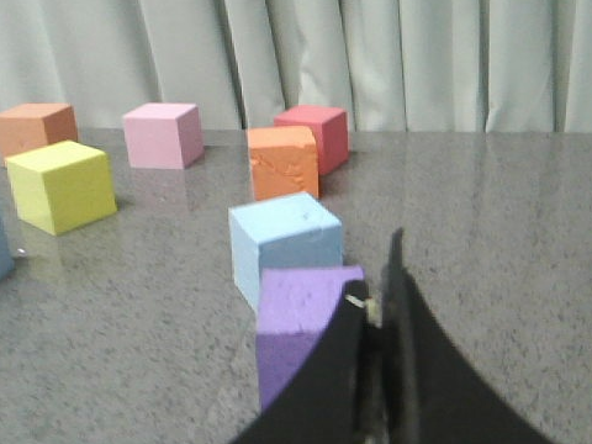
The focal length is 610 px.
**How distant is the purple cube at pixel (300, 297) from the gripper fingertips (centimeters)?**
About 21.9 centimetres.

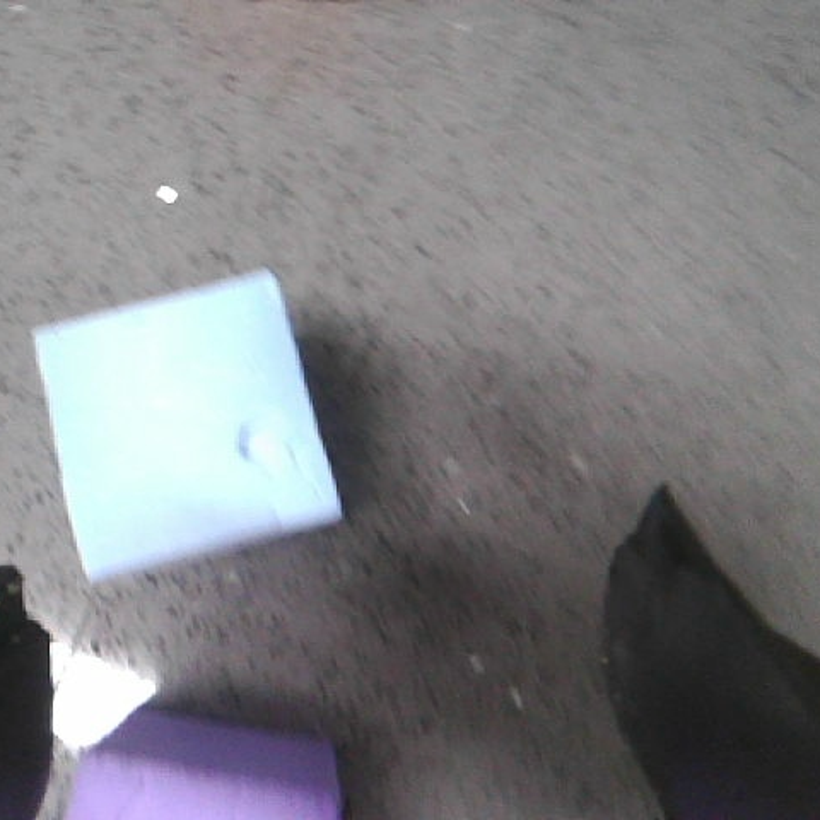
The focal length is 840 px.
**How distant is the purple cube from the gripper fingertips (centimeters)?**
About 8.7 centimetres.

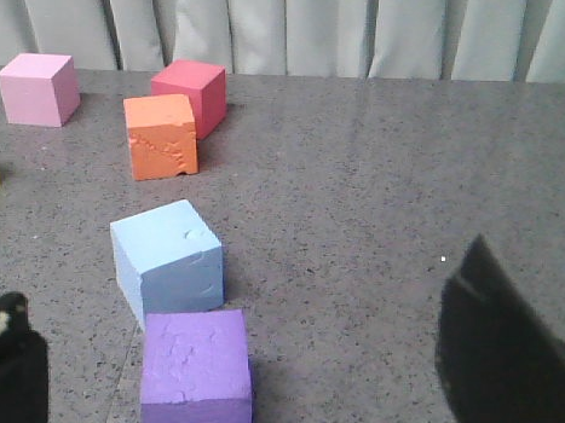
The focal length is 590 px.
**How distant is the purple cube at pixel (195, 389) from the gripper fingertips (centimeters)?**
About 21.5 centimetres.

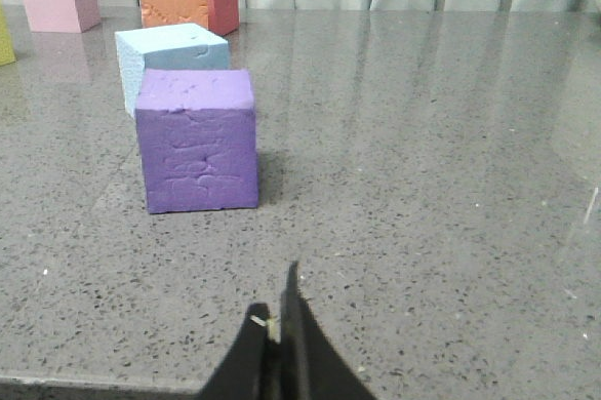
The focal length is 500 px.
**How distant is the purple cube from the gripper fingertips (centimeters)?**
About 15.2 centimetres.

